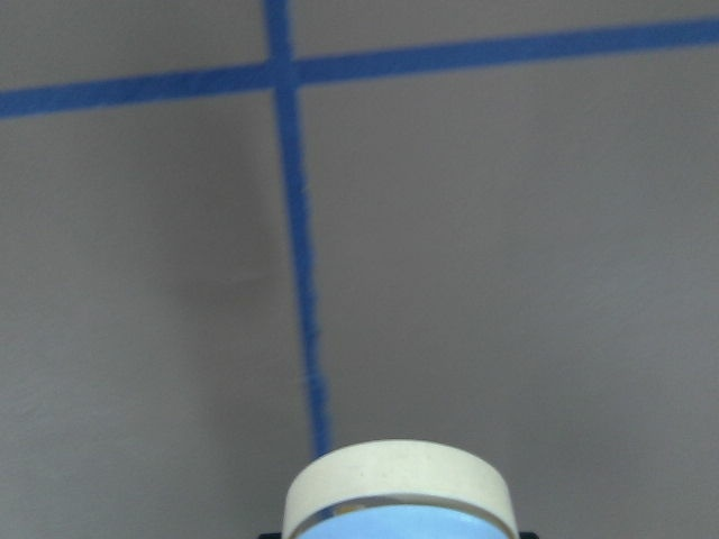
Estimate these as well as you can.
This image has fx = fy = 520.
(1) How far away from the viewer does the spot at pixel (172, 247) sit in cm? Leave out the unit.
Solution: 23.2
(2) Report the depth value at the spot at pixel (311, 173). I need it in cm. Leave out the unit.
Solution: 22.7
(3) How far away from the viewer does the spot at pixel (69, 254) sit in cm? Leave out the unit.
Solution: 23.1
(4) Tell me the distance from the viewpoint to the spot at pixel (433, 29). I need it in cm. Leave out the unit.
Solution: 20.7
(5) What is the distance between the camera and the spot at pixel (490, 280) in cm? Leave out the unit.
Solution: 24.8
